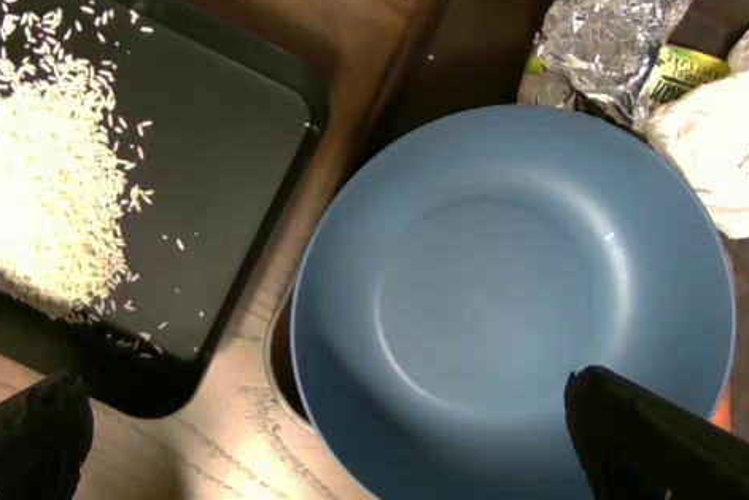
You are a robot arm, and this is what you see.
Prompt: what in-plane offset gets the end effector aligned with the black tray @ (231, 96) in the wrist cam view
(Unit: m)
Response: 0.050 meters left, 0.008 meters up

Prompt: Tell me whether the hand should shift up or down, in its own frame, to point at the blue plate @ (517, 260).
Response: down

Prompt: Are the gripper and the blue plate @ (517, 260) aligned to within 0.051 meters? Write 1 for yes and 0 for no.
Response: 0

